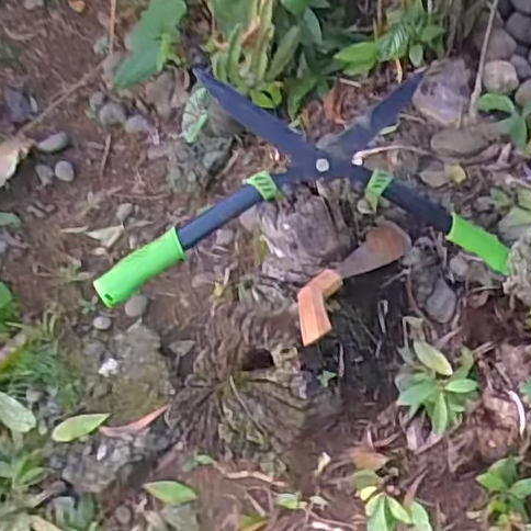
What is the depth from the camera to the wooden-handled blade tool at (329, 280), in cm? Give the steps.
Edges: (401, 228), (300, 333)
True size parallel to the image plane ≈ 20.9 cm
Size in pixels = √((401 - 300)² + (333 - 228)²) = 146 px
Focal length ≈ 670 px
Distance from the camera = focal length · true size / size in pixels = 670 · 20.9 / 146 = 95.9 cm
